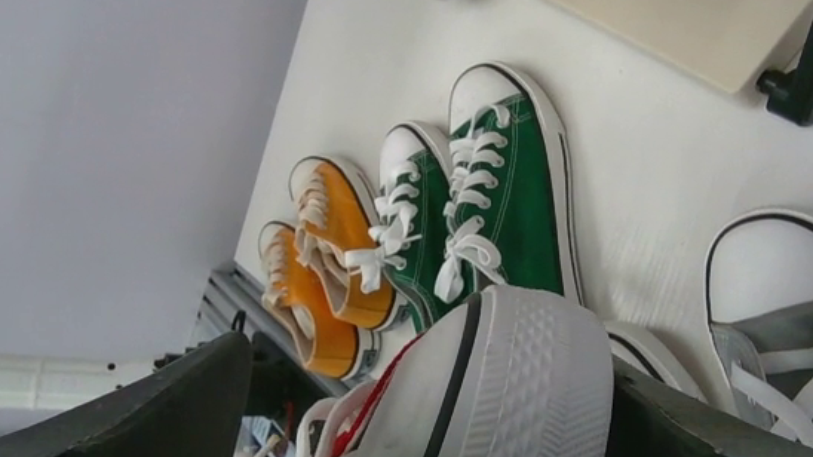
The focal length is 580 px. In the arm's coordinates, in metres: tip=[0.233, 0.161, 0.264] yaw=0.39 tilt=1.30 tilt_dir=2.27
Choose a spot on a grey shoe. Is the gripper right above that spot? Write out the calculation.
Grey shoe: at (795, 285)
Spot straight below the gripper: (727, 385)
Gap right in the image: about 0.039 m
Gap up in the image: about 0.042 m
Image right, in the arm's axes = (cos(yaw), sin(yaw)) = (cos(0.39), sin(0.39)) = (0.925, 0.380)
Image up, in the arm's axes = (-sin(yaw), cos(yaw)) = (-0.380, 0.925)
Move = gap right * image right + gap up * image up = 0.039 * (0.925, 0.380) + 0.042 * (-0.380, 0.925) = (0.020, 0.054) m
Target = tip + move = (0.233, 0.161) + (0.020, 0.054) = (0.253, 0.215) m
Length of the move = sqrt(0.020^2 + 0.054^2) = 0.058 m
Lined up (within 0.02 m)? 0.058 >= 0.02, so no
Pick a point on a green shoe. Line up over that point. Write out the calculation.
Green shoe: at (509, 215)
Spot straight below the gripper: (727, 385)
Gap right in the image: about -0.119 m
Gap up in the image: about 0.120 m
Image right, in the arm's axes = (cos(yaw), sin(yaw)) = (cos(0.39), sin(0.39)) = (0.925, 0.380)
Image up, in the arm's axes = (-sin(yaw), cos(yaw)) = (-0.380, 0.925)
Move = gap right * image right + gap up * image up = -0.119 * (0.925, 0.380) + 0.120 * (-0.380, 0.925) = (-0.156, 0.066) m
Target = tip + move = (0.233, 0.161) + (-0.156, 0.066) = (0.077, 0.227) m
Length of the move = sqrt((-0.156)^2 + 0.066^2) = 0.169 m
Lined up before the move (within 0.02 m)? 0.169 >= 0.02, so no
